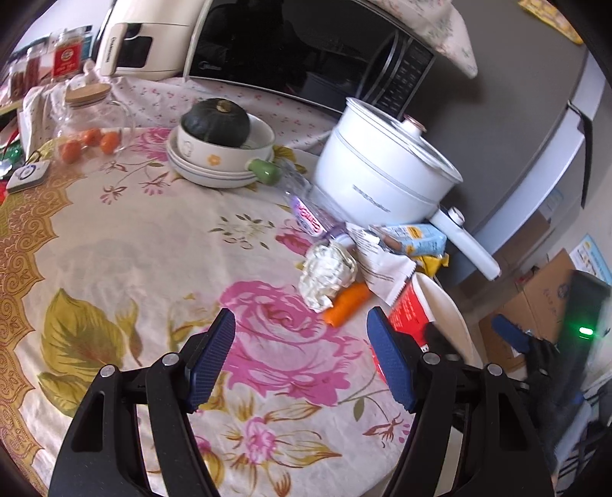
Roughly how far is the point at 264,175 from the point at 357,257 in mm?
159

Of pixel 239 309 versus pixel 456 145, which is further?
pixel 456 145

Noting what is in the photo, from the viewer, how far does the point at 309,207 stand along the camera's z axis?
0.314 m

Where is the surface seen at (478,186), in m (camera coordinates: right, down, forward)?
(0.414, -0.154, 0.419)

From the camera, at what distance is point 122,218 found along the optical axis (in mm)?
227

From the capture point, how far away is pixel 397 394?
71 millimetres

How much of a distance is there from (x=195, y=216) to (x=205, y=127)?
4.74 inches

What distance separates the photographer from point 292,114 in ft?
1.451

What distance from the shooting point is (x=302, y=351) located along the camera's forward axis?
8.71 inches

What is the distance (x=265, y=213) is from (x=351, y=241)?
0.414ft

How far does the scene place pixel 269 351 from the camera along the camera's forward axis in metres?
0.210

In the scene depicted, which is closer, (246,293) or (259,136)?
(246,293)

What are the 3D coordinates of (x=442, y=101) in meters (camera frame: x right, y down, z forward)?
(0.407, -0.436, 0.479)

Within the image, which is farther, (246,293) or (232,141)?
(232,141)

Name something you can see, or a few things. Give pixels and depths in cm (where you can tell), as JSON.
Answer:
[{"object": "glass jar", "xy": [91, 122]}, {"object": "orange wrapper", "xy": [346, 306], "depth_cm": 26.2}, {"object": "crumpled foil wad", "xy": [327, 275], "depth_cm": 24.8}, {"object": "white electric pot", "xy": [382, 168], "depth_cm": 29.1}, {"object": "yellow wrapper", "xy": [432, 264], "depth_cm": 32.4}, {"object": "clear plastic bottle", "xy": [310, 214]}]

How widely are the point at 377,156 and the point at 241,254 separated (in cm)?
21.7

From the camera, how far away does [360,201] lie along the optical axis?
0.332 meters

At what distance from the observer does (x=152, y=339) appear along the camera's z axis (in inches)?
6.68
